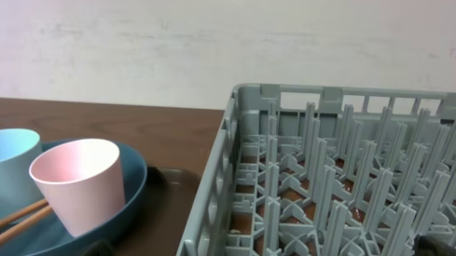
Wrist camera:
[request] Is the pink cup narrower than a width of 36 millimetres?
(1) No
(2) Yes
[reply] 1
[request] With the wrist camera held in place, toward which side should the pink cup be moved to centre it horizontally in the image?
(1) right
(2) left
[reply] 1
